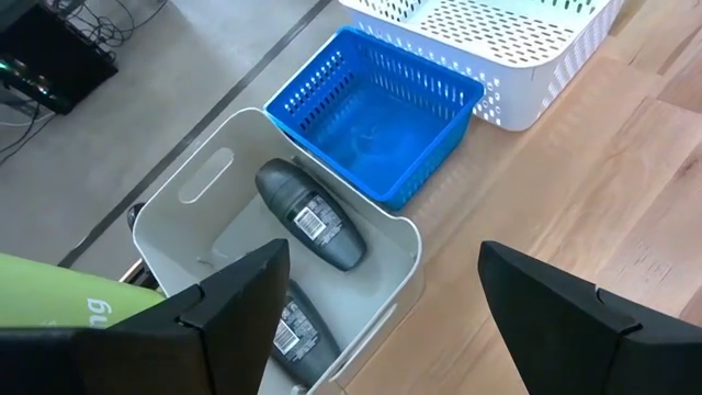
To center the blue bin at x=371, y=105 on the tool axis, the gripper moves 7 mm to the right and 24 mm up.
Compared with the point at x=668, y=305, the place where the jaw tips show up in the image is higher.
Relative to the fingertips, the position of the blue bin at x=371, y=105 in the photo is higher.
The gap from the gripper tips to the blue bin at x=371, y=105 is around 260 mm.
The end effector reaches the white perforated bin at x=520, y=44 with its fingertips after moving 140 mm to the right, 79 mm up and 252 mm forward.
